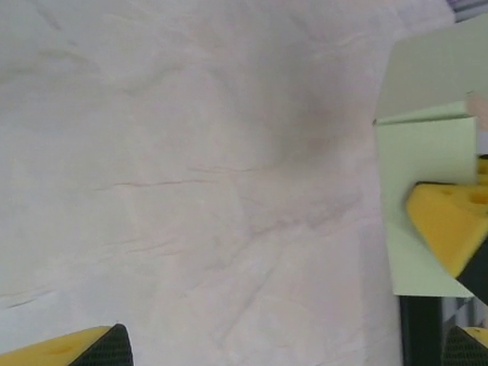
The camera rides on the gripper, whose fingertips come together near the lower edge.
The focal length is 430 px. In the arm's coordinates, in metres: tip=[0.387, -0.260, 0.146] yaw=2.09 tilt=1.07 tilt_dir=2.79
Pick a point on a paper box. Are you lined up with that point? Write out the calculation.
Paper box: at (432, 177)
Spot straight below the gripper: (27, 309)
Offset right in the image ≈ 0.110 m
Offset up in the image ≈ 0.053 m
Image right, in the arm's axes = (cos(yaw), sin(yaw)) = (cos(2.09), sin(2.09)) = (-0.496, 0.868)
Image up, in the arm's axes = (-sin(yaw), cos(yaw)) = (-0.868, -0.496)
Move = offset right * image right + offset up * image up = 0.110 * (-0.496, 0.868) + 0.053 * (-0.868, -0.496) = (-0.101, 0.069) m
Target = tip + move = (0.387, -0.260) + (-0.101, 0.069) = (0.286, -0.191) m
Length of the move = sqrt((-0.101)^2 + 0.069^2) = 0.122 m
Lined up (within 0.02 m)? 0.122 >= 0.02, so no
